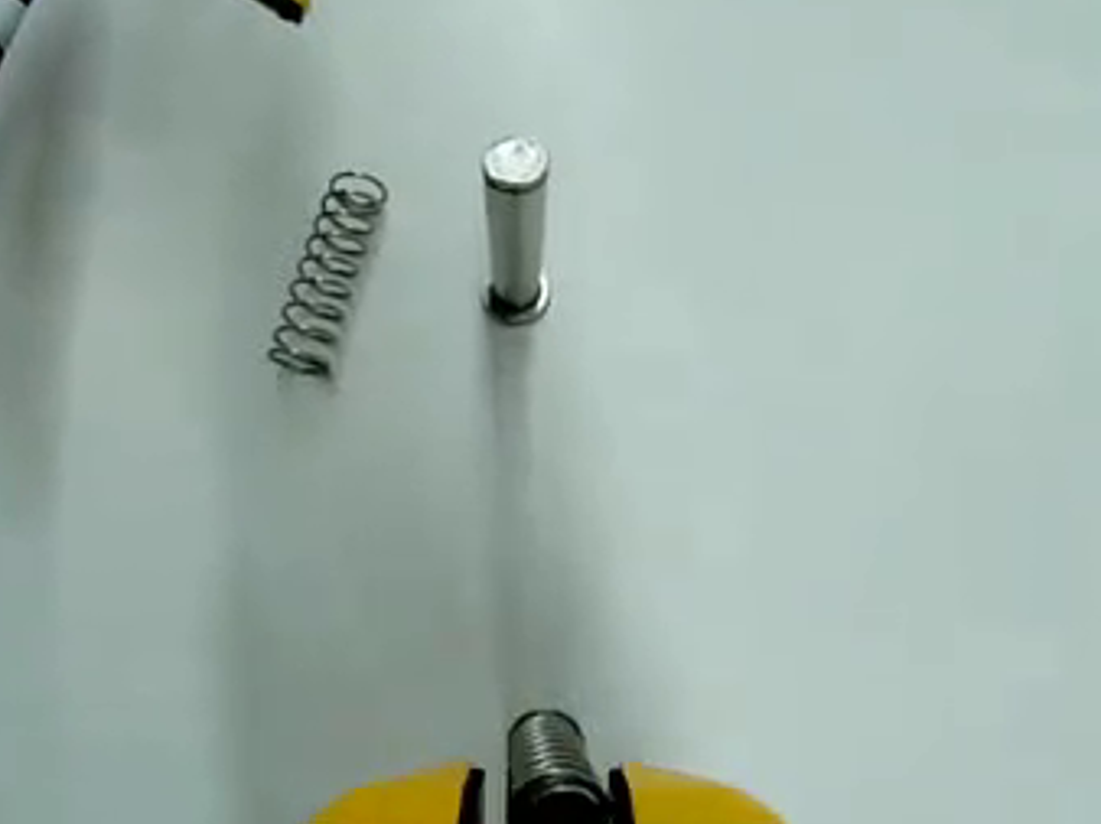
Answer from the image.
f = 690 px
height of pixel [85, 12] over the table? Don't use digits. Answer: zero centimetres
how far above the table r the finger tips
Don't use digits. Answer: two centimetres
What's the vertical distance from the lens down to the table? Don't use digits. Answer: sixteen centimetres
